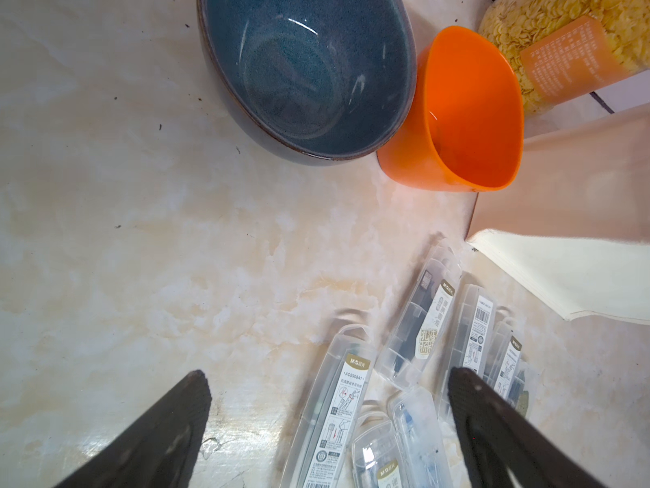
Question: If a right-to-left scan line sweeps across the photo, does it pass the gripper after or before the orange cup?
Answer: after

Question: Say someone nudges the orange cup straight toward the middle of the picture. Would it slide right or left?
Answer: left

